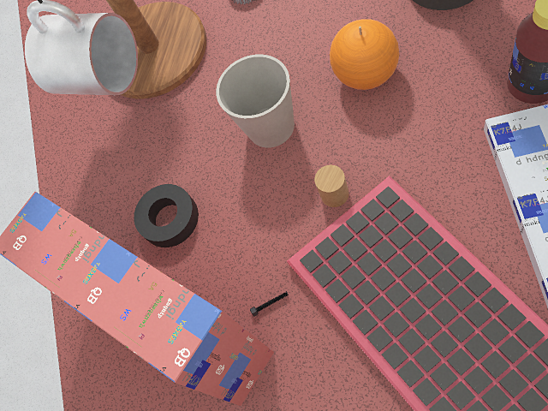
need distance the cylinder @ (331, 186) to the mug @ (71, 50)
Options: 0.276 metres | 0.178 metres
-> 0.276 metres
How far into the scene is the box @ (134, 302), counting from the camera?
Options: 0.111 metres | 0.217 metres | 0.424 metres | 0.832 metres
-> 0.424 metres
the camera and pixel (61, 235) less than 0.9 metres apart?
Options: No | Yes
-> Yes
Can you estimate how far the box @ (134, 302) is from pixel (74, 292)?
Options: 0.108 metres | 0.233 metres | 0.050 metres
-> 0.050 metres
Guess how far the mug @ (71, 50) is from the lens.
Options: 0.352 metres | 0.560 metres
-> 0.560 metres
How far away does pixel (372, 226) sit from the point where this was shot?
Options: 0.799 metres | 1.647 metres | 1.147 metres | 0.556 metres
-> 0.556 metres
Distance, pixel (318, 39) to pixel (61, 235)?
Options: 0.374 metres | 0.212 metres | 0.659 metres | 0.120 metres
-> 0.374 metres
